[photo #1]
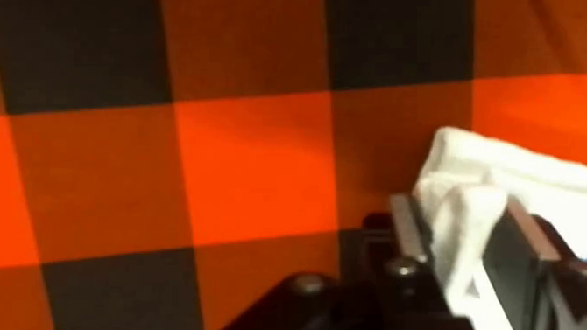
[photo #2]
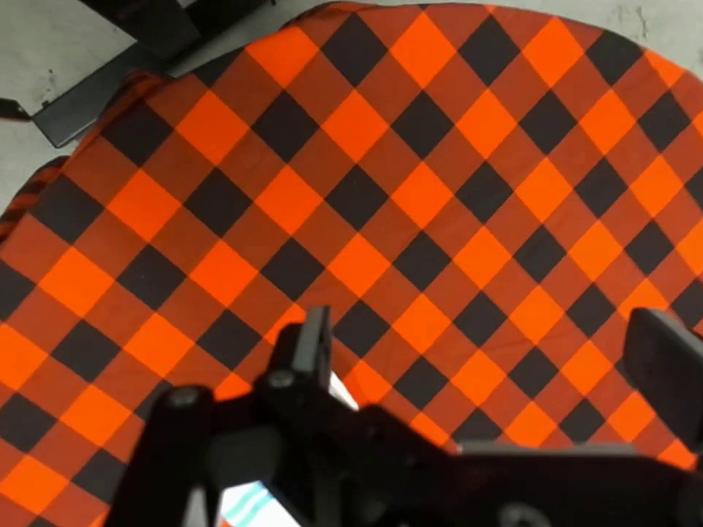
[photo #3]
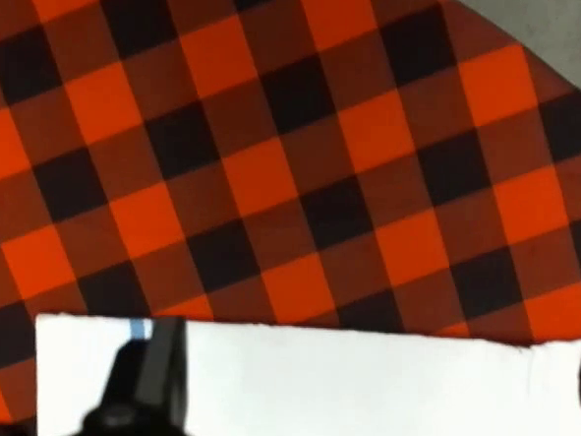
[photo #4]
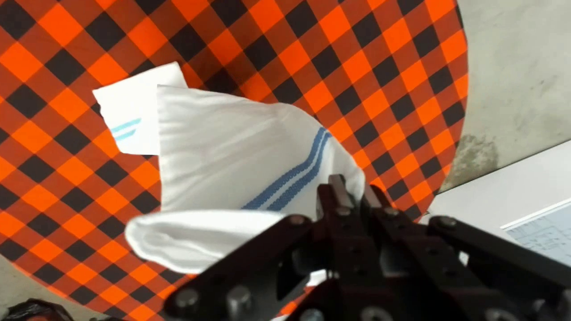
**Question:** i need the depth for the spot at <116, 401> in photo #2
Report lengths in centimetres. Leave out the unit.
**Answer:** 45.9

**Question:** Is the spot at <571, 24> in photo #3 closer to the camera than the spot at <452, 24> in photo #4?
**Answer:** no

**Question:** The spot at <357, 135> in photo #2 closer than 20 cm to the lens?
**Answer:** no

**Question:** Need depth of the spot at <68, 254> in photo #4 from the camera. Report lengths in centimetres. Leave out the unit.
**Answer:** 61.5

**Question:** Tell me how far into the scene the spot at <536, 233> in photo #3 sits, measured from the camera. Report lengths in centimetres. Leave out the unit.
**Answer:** 48.1

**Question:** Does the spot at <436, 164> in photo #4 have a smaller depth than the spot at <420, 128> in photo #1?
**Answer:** no

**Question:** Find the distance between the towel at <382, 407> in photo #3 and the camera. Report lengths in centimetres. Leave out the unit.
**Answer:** 49.4

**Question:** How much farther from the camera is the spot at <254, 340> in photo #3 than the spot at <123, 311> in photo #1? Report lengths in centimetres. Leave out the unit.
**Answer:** 30.6

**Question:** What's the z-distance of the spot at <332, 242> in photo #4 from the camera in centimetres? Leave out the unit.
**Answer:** 10.5

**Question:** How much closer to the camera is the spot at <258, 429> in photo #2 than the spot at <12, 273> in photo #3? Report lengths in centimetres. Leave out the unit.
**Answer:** 36.8

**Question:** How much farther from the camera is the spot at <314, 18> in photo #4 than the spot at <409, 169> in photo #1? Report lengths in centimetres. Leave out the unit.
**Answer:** 32.3

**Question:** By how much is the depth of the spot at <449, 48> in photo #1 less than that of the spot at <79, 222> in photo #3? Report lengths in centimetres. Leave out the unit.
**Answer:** 30.7

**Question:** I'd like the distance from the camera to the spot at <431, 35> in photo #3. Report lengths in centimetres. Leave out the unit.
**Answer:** 46.3

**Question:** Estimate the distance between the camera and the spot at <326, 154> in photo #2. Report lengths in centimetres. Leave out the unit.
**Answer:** 43.5

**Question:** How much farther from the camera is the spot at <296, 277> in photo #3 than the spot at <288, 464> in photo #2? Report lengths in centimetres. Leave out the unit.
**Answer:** 36.6

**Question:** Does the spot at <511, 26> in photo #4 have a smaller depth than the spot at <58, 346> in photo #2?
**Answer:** no

